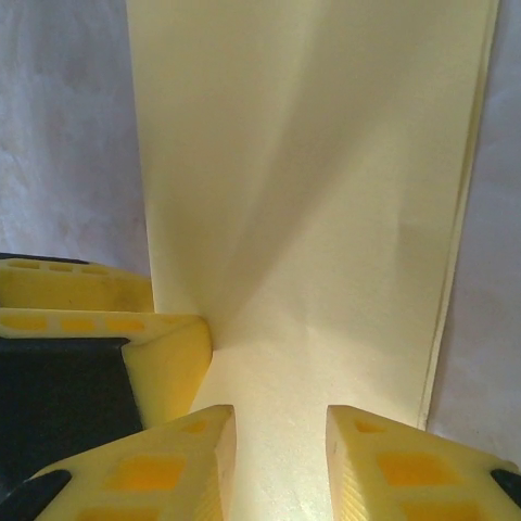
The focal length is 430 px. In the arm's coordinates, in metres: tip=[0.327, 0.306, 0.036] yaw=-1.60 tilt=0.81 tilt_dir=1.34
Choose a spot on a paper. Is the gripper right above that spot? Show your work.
Paper: at (308, 125)
Going straight down, the gripper lands at: (349, 382)
Offset right in the image ≈ -0.014 m
Offset up in the image ≈ 0.064 m
Image right, in the arm's axes = (cos(yaw), sin(yaw)) = (cos(-1.60), sin(-1.60)) = (-0.029, -1.000)
Image up, in the arm's axes = (-sin(yaw), cos(yaw)) = (1.000, -0.029)
Move = offset right × image right + offset up × image up = -0.014 × (-0.029, -1.000) + 0.064 × (1.000, -0.029) = (0.064, 0.012) m
Target = tip + move = (0.327, 0.306) + (0.064, 0.012) = (0.391, 0.318) m
Length of the move = √(0.064² + 0.012²) = 0.065 m
Lined up (within 0.02 m)? 0.065 ≥ 0.02, so no
